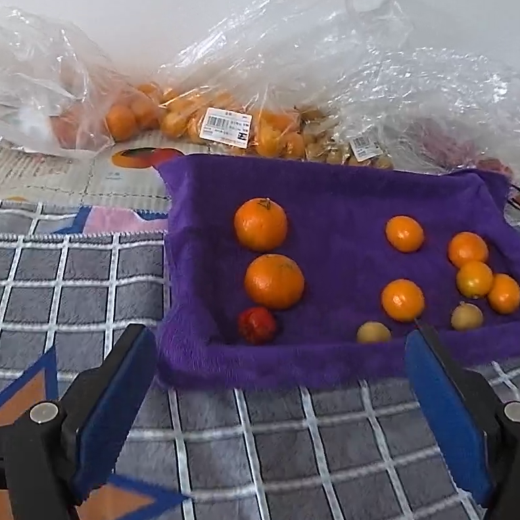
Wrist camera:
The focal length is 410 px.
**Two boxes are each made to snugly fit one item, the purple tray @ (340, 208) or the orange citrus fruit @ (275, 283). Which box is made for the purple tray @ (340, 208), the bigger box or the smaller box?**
The bigger box

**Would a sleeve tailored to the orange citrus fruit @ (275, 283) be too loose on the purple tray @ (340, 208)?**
No

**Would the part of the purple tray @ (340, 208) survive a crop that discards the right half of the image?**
No

